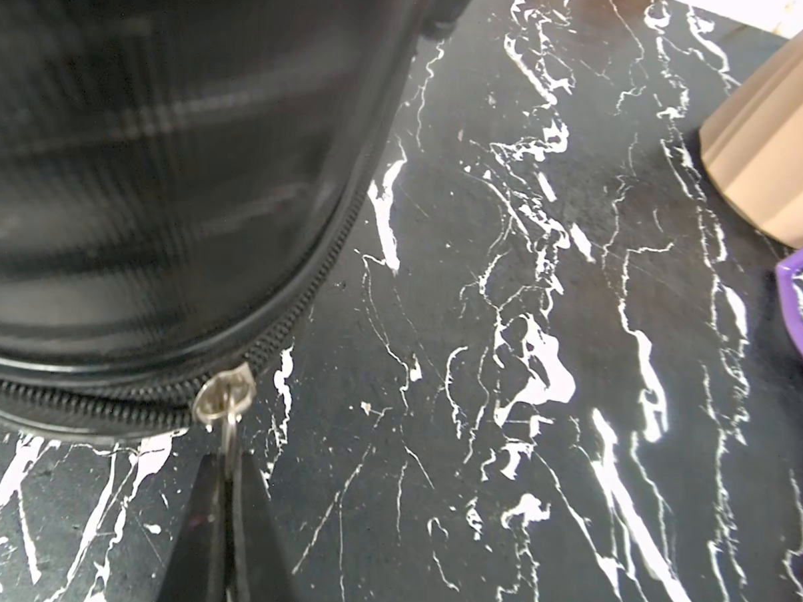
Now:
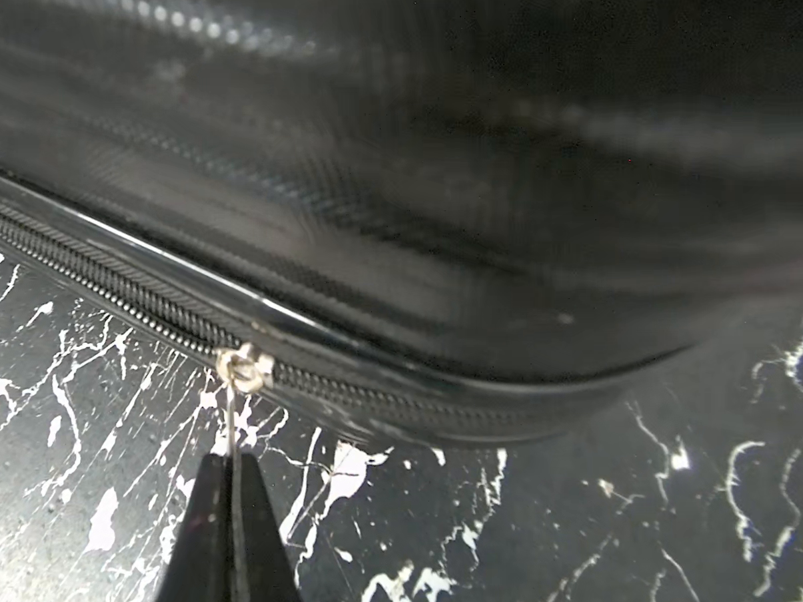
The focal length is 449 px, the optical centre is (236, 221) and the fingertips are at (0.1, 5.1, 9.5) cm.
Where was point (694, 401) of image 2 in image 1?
[423, 325]
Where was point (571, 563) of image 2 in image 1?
[342, 476]
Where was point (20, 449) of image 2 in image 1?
out of view
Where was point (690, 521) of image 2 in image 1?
[422, 418]
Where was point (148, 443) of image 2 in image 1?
out of view
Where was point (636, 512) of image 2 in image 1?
[386, 422]
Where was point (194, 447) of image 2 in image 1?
out of view
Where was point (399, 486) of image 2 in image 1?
[201, 450]
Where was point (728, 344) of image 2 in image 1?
[444, 276]
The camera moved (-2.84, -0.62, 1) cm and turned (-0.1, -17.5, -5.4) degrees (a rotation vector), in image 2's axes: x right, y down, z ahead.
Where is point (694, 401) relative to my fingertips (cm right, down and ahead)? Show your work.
In image 1: (423, 325)
Lens distortion: small
Corrected for the turn = (423, 325) rotated by (0.1, 17.5, 5.4) degrees = (600, 373)
Disparity in x = 600 - 694 = -94 px
Pixels from centre = 600 - 236 = 364 px
Depth = (focal length * move right - pixels from centre * move ahead) / disparity = (449 * (-2.84) - 364 * 1) / (-94) = (-1275.16 - 364) / (-94) = -1639.16 / (-94) = 17.4 cm
Right of the camera: about 17.8 cm
Down from the camera: about 6.5 cm
From the fingertips = (right, down, depth) - fingertips = (17.8, 6.5, 17.4) - (0.1, 5.1, 9.5) = (17.7, 1.4, 7.9) cm
If I closed now, would that point be between the fingertips? no
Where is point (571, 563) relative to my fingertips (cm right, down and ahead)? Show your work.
In image 1: (342, 476)
Lens distortion: small
Corrected for the turn = (342, 476) rotated by (0.1, 17.5, 5.4) degrees = (474, 523)
Disparity in x = 474 - 571 = -97 px
Pixels from centre = 474 - 236 = 238 px
Depth = (focal length * move right - pixels from centre * move ahead) / disparity = (449 * (-2.84) - 238 * 1) / (-97) = (-1275.16 - 238) / (-97) = -1513.16 / (-97) = 15.6 cm
Right of the camera: about 11.7 cm
Down from the camera: about 11.1 cm
From the fingertips = (right, down, depth) - fingertips = (11.7, 11.1, 15.6) - (0.1, 5.1, 9.5) = (11.6, 6.0, 6.1) cm
If I closed now, would that point be between the fingertips? no
